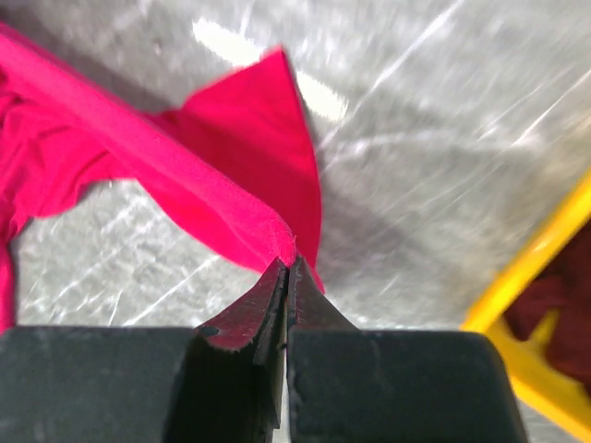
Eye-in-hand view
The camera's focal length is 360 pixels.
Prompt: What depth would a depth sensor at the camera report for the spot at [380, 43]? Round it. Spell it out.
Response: Thirty-two centimetres

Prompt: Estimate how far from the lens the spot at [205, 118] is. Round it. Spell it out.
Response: Thirty-six centimetres

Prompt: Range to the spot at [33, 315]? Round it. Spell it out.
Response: Forty-eight centimetres

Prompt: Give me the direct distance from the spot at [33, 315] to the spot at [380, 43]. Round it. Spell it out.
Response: Fifty-three centimetres

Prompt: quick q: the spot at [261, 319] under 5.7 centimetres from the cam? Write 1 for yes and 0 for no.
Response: 0

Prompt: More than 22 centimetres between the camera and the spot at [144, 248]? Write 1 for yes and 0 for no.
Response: 1

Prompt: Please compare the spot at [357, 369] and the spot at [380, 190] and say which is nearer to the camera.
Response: The spot at [357, 369]

